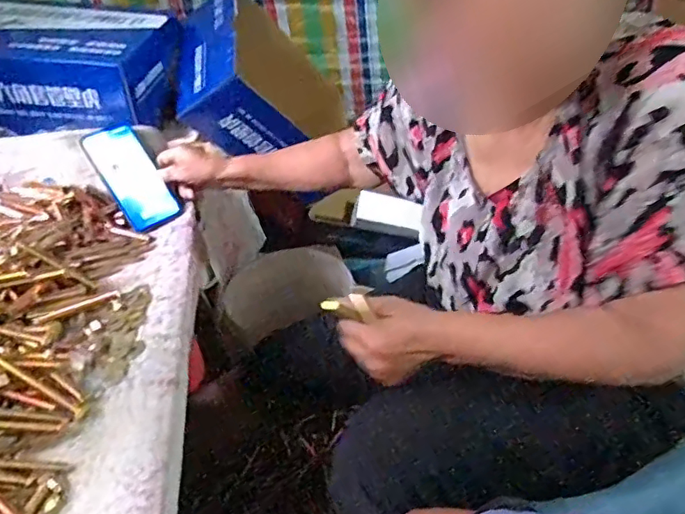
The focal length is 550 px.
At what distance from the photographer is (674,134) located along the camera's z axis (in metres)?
0.430

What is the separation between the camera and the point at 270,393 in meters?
0.986

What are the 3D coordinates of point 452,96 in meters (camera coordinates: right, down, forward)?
(0.118, -0.173, 0.588)

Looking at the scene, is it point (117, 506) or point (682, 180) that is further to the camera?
point (117, 506)

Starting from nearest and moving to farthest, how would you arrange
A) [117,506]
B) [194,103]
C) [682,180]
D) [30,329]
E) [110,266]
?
[682,180] → [117,506] → [30,329] → [110,266] → [194,103]

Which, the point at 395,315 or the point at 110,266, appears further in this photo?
the point at 110,266

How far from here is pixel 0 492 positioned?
0.499 m

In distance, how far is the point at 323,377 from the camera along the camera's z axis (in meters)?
0.986

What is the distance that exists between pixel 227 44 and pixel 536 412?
87.8 cm

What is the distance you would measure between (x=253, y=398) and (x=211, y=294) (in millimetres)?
198

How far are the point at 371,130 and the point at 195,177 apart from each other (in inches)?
10.48

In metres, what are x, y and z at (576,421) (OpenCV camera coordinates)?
(0.316, 0.222, 0.722)

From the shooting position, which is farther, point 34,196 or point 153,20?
point 153,20

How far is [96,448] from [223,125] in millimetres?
733

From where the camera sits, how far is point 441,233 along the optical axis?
0.709m

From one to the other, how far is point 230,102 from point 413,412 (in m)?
0.680

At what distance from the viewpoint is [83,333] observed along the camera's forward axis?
0.665 meters

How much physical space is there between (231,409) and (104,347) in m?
0.374

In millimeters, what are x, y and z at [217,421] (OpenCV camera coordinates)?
(-213, 283, 966)

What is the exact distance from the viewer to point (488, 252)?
621mm

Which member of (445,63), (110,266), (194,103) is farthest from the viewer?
(194,103)

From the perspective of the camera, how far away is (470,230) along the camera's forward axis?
25.56 inches

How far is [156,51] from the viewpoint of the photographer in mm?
1149
